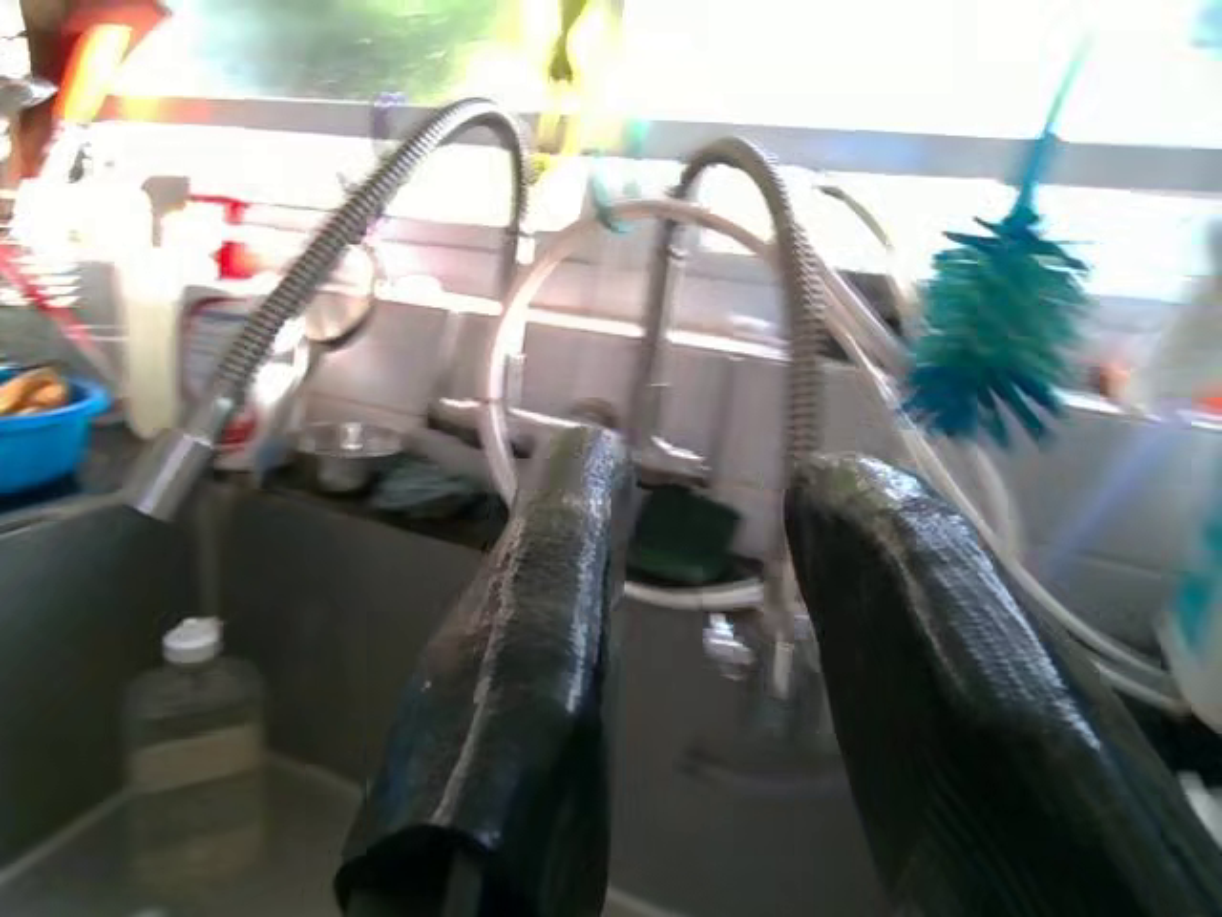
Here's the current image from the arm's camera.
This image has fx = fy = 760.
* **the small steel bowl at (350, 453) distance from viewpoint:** 52.6 centimeters
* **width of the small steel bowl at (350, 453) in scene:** 6.6 centimeters
